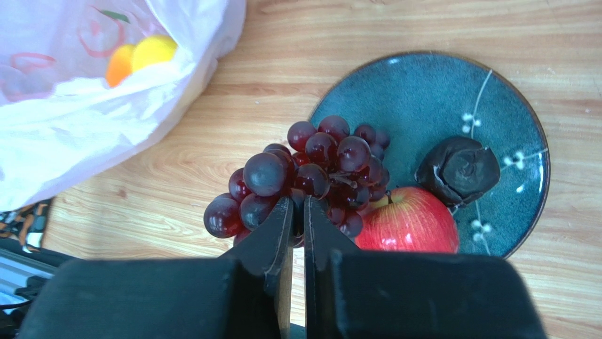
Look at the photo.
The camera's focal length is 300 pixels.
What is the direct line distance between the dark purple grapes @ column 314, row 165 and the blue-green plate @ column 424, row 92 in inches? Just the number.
6.8

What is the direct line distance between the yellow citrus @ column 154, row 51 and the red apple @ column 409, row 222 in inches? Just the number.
12.1

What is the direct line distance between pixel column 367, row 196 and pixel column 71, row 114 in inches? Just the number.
8.3

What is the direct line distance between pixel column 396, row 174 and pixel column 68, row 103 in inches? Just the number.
10.7

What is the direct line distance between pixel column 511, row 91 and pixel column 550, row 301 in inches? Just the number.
7.2

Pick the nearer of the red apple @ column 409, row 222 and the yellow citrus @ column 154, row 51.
red apple

